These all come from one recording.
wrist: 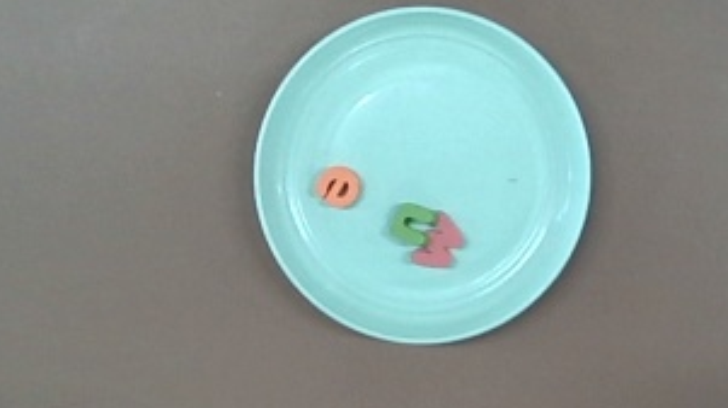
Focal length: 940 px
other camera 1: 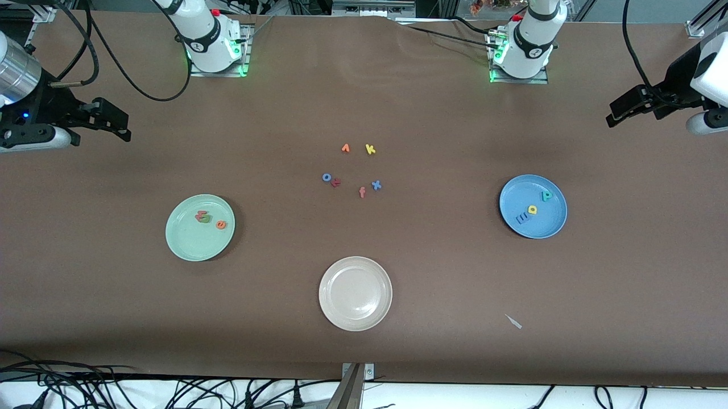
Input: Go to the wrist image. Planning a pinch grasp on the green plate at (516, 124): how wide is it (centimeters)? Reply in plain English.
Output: That'd be about 19.9 centimetres.
